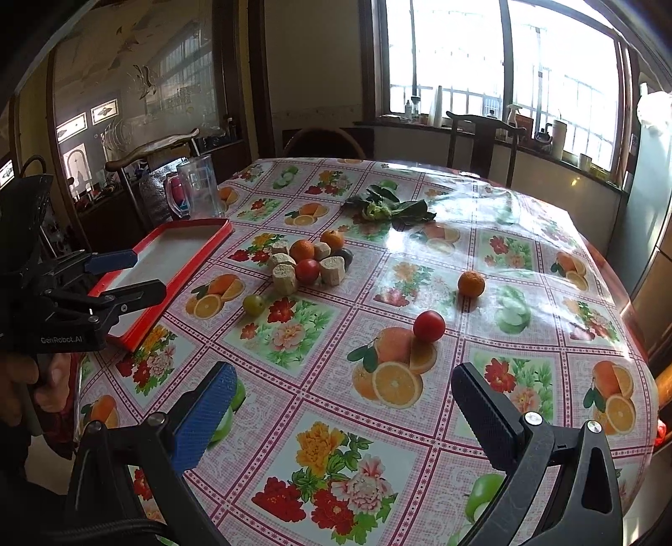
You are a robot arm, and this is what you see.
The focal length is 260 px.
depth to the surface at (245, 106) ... 1.392 metres.
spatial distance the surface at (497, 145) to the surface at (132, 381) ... 1.706 metres.
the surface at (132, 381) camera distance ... 0.212 metres.
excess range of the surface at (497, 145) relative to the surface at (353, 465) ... 0.938 metres.
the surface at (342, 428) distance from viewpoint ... 0.190 metres.
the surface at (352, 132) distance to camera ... 1.588 metres.
